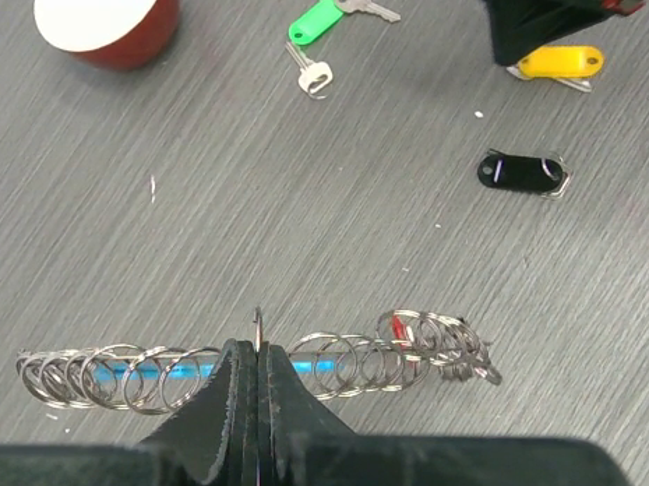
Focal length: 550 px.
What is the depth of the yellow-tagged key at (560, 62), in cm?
32.1
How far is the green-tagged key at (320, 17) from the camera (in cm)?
39.6
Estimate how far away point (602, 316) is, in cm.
30.5
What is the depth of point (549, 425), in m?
0.300
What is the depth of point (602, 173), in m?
0.323
